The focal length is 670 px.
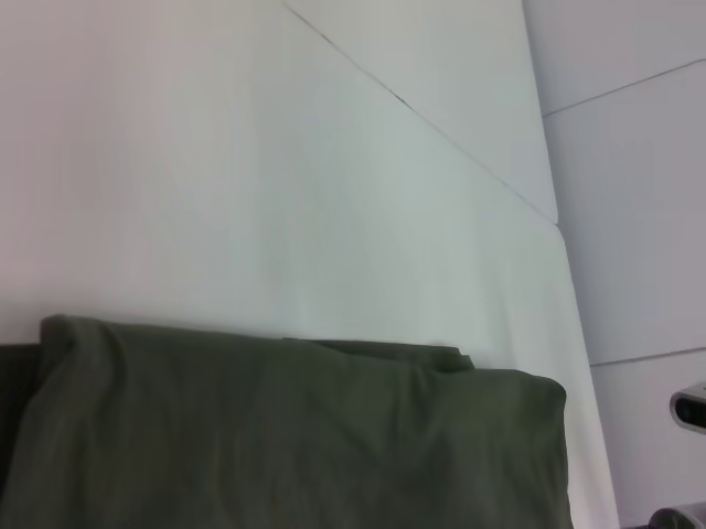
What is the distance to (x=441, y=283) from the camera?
562mm

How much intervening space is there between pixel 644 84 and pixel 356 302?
0.713 m

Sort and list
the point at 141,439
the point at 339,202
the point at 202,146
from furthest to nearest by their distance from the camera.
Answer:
the point at 339,202 > the point at 202,146 > the point at 141,439

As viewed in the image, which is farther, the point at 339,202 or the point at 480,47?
the point at 480,47

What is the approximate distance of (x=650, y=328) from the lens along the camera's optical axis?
2.948 ft

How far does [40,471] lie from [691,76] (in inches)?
37.72

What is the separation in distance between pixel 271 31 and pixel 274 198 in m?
0.118

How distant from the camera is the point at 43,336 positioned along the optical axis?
0.746 ft

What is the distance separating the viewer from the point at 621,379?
0.910 metres

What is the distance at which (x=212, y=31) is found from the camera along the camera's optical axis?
14.81 inches

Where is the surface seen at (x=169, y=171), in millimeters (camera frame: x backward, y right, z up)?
(-321, -84, 47)

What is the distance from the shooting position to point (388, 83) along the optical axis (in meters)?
0.566

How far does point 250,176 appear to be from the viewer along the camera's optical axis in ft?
1.227

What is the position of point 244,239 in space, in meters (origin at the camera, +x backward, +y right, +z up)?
(-0.356, -0.054, 0.016)

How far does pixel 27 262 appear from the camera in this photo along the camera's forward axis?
0.249 m

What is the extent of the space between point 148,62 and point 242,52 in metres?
0.082

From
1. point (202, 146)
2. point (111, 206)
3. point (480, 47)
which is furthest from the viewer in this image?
point (480, 47)

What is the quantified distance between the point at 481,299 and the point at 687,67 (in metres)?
0.534

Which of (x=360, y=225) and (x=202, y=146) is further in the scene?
(x=360, y=225)

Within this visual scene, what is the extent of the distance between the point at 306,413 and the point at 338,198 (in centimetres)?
15.5

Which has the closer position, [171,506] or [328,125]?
[171,506]

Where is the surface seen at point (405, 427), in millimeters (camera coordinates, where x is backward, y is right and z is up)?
(-450, 40, -106)

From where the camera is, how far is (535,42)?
1.051 m
